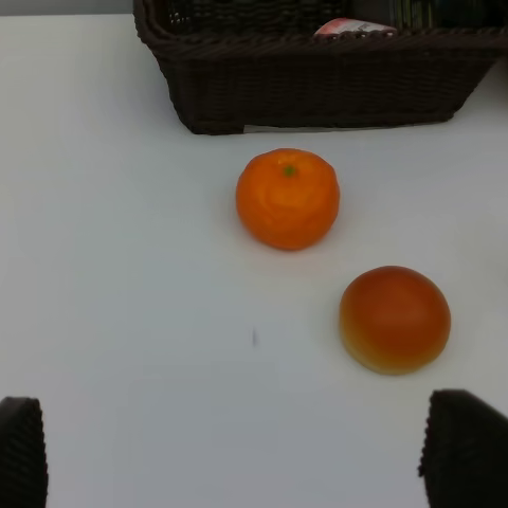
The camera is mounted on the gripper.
The range from the camera to the orange tangerine is 412 mm.
In the gripper's frame, the dark brown basket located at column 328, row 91's up/down displacement from the approach line is 4 mm up.
Along the tool axis, the dark brown basket sits beyond the tool tip by 376 mm.
Along the gripper's pointing direction, the red-orange round fruit lies ahead of the fingertips by 211 mm.
Seen from the wrist camera, the red-orange round fruit is offset from the fingertips by 96 mm right.
Compared with the fingertips, the orange tangerine sits off to the side by 43 mm right.
